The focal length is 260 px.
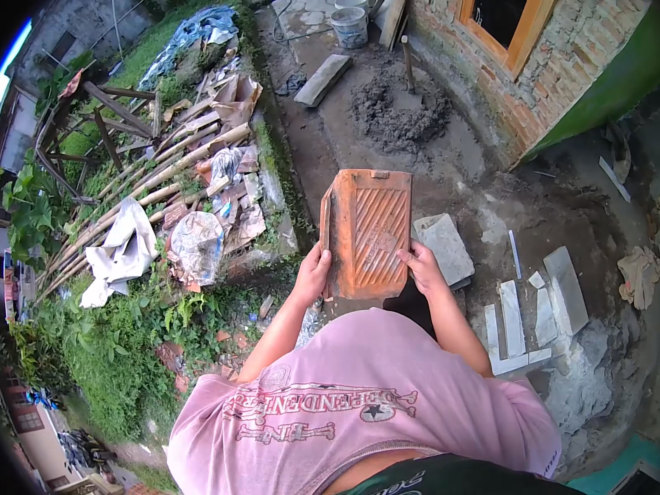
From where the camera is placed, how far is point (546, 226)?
4.189 feet

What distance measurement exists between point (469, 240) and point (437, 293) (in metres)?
1.08

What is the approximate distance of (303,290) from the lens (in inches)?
20.82

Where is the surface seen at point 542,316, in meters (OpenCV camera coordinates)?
(1.373, 0.454, 1.186)

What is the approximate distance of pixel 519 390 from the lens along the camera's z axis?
0.755ft

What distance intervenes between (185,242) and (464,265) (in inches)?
64.19

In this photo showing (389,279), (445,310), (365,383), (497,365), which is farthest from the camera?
(497,365)

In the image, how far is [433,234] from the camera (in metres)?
1.26

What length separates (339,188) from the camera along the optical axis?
54.1 cm

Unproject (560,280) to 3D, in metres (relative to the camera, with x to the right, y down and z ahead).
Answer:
(1.463, 0.213, 1.111)

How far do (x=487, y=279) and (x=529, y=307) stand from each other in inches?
14.49

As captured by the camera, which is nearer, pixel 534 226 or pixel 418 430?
pixel 418 430

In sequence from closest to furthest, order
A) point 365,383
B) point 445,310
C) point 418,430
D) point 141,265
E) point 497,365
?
1. point 418,430
2. point 365,383
3. point 445,310
4. point 497,365
5. point 141,265

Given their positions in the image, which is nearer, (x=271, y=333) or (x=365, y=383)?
(x=365, y=383)

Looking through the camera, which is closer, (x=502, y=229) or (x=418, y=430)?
(x=418, y=430)

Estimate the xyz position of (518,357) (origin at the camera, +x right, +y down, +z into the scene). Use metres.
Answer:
(1.218, 0.728, 1.208)

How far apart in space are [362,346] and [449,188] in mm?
1439

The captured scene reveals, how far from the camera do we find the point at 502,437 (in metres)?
0.16

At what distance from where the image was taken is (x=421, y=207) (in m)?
1.51

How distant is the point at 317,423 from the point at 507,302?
5.067ft

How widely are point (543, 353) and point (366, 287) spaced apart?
5.629ft

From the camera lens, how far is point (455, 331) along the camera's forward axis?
480 mm

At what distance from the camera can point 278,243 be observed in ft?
4.50
